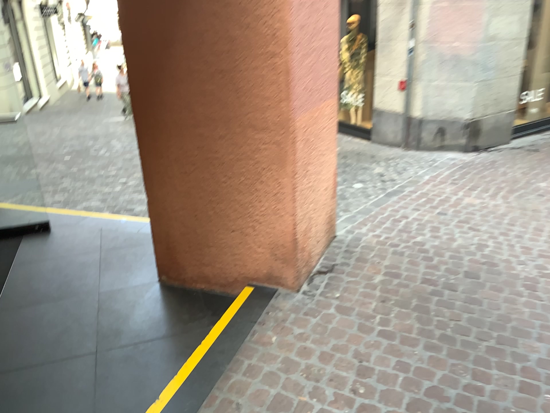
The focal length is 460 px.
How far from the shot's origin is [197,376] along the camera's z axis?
205 centimetres

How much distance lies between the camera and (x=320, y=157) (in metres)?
3.03

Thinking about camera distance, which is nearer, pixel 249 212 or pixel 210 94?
pixel 210 94

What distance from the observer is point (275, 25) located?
7.11 feet

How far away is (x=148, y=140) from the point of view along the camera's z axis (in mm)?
2633

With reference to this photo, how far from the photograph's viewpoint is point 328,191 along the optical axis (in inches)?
131

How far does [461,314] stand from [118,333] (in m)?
1.92

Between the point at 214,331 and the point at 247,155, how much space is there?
0.93 meters

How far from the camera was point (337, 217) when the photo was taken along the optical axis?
389cm

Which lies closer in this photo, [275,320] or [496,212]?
[275,320]

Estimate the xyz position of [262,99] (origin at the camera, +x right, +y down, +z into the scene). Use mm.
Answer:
(-41, -540, 2303)

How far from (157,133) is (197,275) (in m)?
0.91

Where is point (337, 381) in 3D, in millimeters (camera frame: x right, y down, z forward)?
(295, 765, 2021)

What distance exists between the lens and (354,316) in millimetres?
2512

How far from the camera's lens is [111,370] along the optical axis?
2318 millimetres

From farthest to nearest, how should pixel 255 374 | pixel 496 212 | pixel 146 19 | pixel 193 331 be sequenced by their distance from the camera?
pixel 496 212 > pixel 193 331 > pixel 146 19 > pixel 255 374

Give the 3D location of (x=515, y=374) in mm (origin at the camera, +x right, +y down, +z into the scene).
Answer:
(1107, 755, 2072)

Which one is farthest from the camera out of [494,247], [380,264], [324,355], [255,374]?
[494,247]

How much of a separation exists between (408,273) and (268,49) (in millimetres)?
1689

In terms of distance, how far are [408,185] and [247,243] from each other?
2.74m

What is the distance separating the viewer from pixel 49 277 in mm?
3221

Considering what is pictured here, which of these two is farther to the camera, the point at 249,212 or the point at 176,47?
the point at 249,212

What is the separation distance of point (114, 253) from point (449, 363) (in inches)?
98.2
